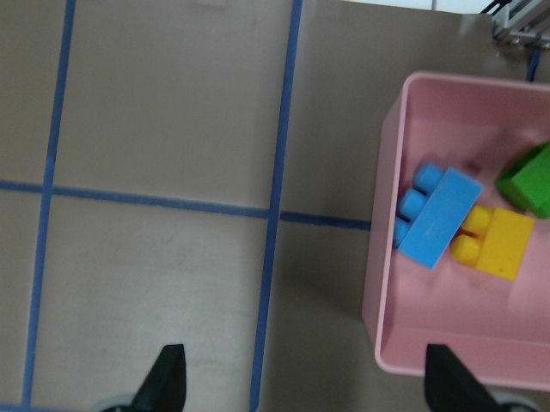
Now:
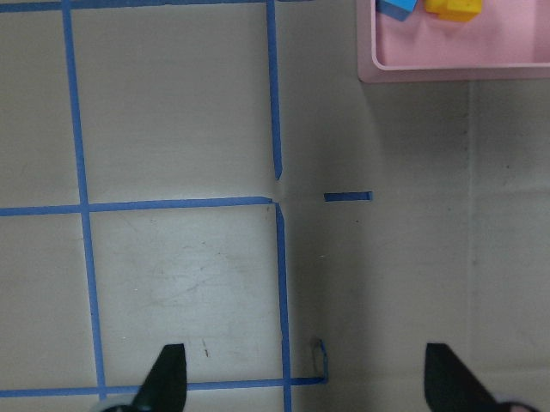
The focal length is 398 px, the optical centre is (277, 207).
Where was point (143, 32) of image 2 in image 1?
[129, 232]
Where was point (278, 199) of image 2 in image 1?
out of view
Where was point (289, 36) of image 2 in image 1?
[290, 260]
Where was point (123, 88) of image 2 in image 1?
[96, 290]
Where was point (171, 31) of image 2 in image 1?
[160, 236]
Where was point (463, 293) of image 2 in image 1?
out of view
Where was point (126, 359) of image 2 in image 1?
out of view
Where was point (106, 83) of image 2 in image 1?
[78, 282]
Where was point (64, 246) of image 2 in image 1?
out of view
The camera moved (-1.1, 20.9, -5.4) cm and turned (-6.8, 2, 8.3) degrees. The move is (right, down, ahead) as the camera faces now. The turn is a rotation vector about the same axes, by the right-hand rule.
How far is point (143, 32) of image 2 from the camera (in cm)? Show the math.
In image 1: (129, 232)
Lens distortion: small
Corrected for the turn = (129, 232) rotated by (6.8, -2, -8.3) degrees = (115, 207)
Parallax in y = 207 - 32 = 175 px
Pixels from centre = 207 - 207 = 0 px
Depth = (focal length * move down - pixels from centre * move ahead) / parallax = (398 * 20.9 - 0 * (-5.4)) / 175 = (8318.2 - 0) / 175 = 8318.2 / 175 = 47.5 cm
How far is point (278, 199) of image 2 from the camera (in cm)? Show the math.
In image 1: out of view, so can't triangulate
Depth: about 49.6 cm
